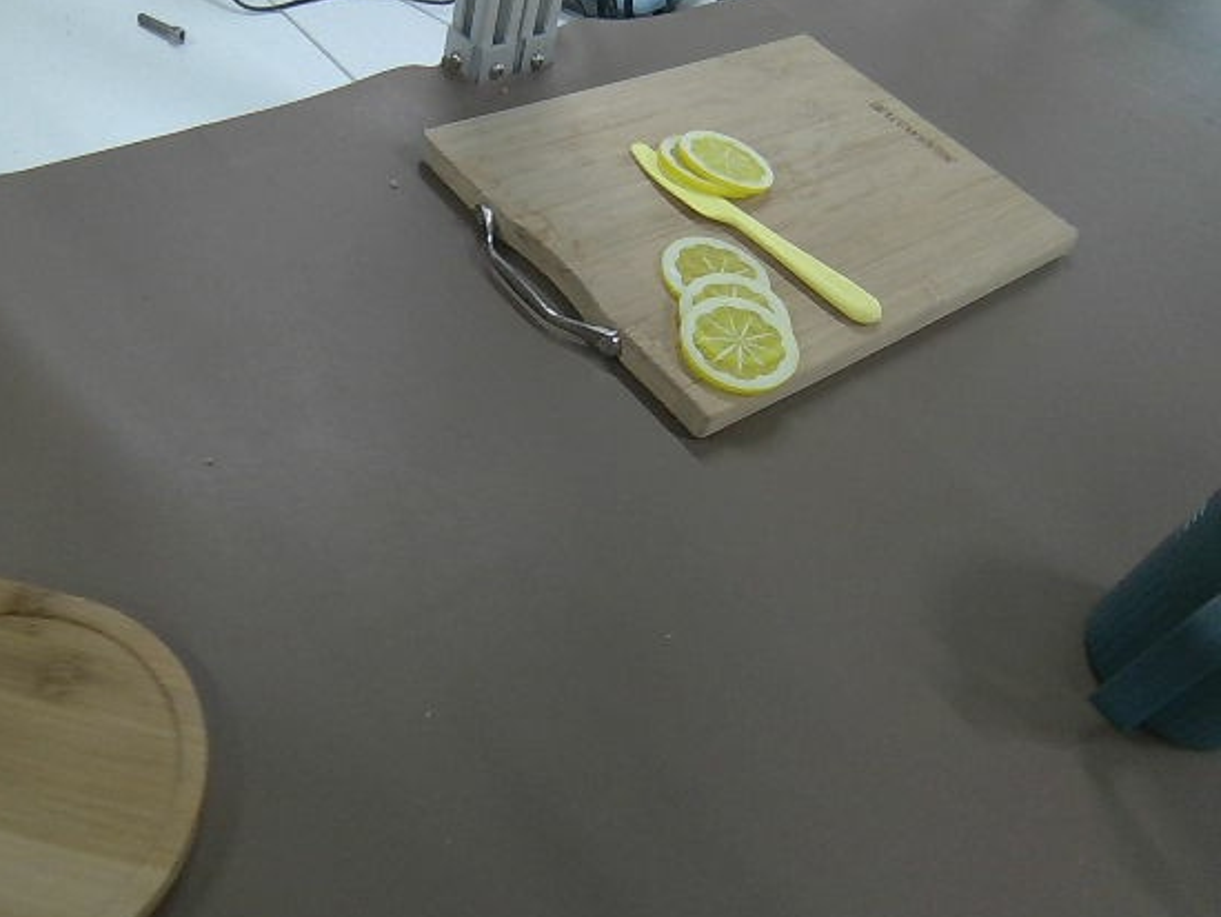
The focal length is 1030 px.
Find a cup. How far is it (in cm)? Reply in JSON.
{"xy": [1155, 631], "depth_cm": 40.1}
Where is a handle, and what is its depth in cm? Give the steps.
Location: (829, 283)
Opposite edges: (729, 208), (878, 320)
Size in the image = √((878 − 729)² + (320 − 208)²) = 186 px
Actual size ≈ 10.1 cm
Depth = focal length × actual size ÷ size in the image = 1030 × 10.1 ÷ 186 = 55.9 cm
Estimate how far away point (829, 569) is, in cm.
44.5
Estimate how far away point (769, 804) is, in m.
0.372
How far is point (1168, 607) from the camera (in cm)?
39.5
